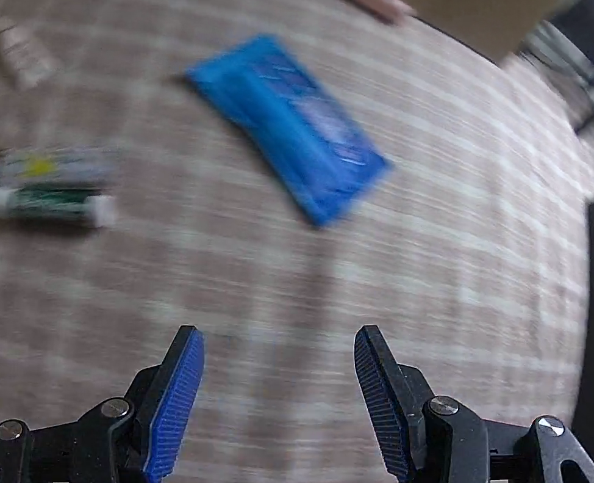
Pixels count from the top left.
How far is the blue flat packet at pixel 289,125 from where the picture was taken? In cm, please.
23.2 cm.
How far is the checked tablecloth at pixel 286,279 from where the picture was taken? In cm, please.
21.4 cm.
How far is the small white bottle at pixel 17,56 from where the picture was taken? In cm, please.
18.2 cm.
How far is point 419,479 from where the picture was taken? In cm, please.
6.3 cm.
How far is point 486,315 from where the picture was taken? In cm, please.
26.3 cm.
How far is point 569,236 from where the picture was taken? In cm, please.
33.3 cm.
